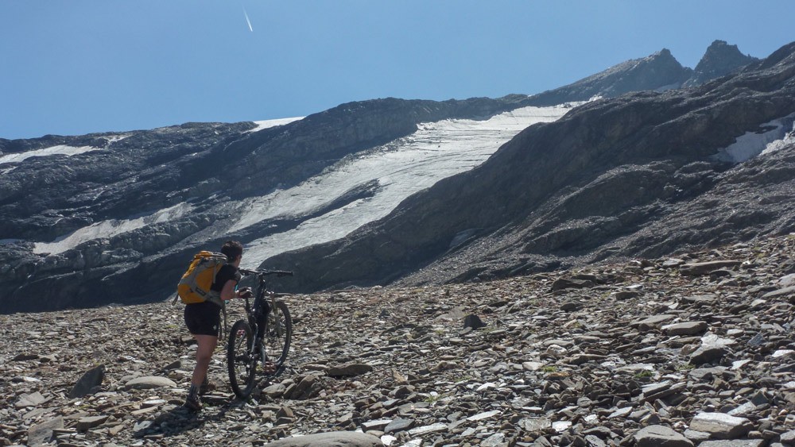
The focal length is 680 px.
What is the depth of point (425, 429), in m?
5.79
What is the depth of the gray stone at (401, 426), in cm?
595.3
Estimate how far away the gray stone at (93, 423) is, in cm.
676.6
